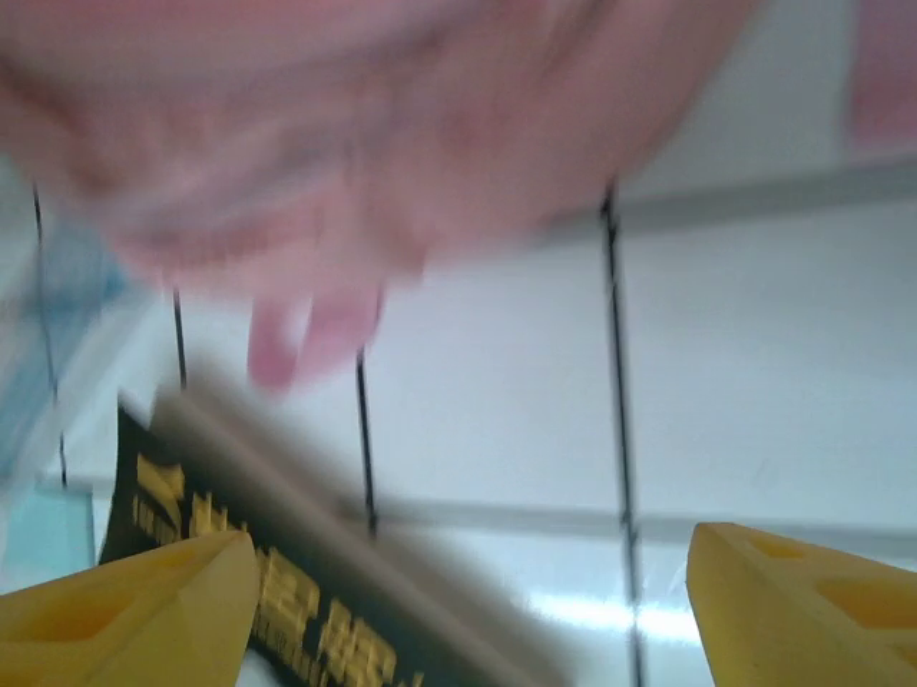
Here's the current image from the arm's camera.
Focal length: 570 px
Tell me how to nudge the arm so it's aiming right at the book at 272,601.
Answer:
3.0 in to the left and 4.6 in down.
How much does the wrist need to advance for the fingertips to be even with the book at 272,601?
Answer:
3.4 in from the fingertips.
